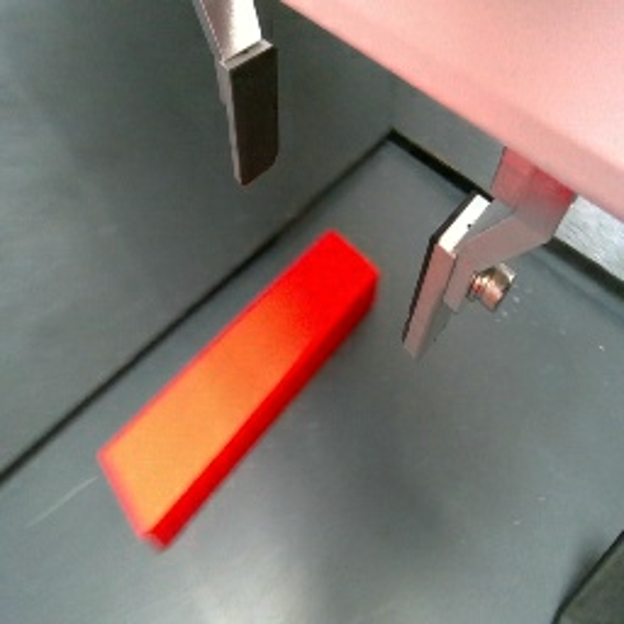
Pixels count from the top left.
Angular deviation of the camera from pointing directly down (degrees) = 37
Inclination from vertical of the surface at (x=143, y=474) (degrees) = 88
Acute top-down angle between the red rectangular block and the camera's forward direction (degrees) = 47
